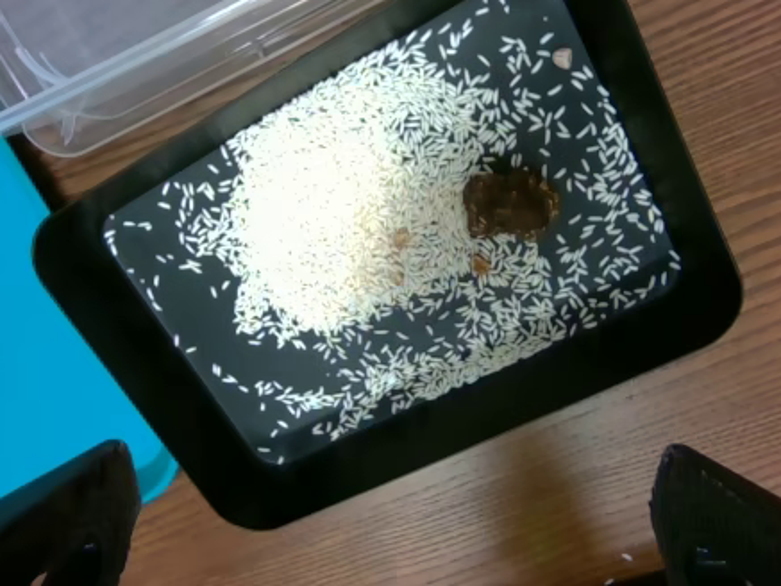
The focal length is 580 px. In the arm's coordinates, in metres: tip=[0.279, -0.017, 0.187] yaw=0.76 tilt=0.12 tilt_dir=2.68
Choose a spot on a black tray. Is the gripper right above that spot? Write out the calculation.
Black tray: pixel (260, 493)
Where the gripper would land: (410, 208)
Error right in the picture ≈ -0.080 m
Error up in the picture ≈ -0.156 m
Picture right, in the arm's axes = (cos(yaw), sin(yaw)) = (cos(0.76), sin(0.76)) = (0.725, 0.689)
Picture up, in the arm's axes = (-sin(yaw), cos(yaw)) = (-0.689, 0.725)
Move = error right × picture right + error up × picture up = -0.080 × (0.725, 0.689) + (-0.156) × (-0.689, 0.725) = (0.049, -0.168) m
Goal = tip + move = (0.279, -0.017) + (0.049, -0.168) = (0.328, -0.185) m
Distance to move = √(0.049² + (-0.168)²) = 0.175 m
Lined up (within 0.02 m)? 0.175 ≥ 0.02, so no
